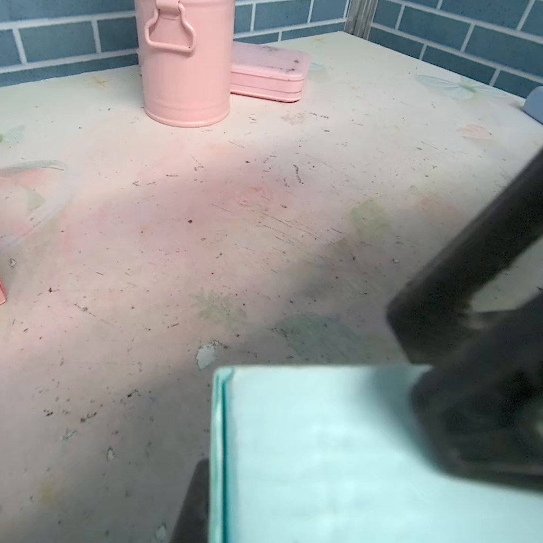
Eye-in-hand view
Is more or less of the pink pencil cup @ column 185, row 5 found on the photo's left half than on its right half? more
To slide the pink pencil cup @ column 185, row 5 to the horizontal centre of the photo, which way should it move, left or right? right
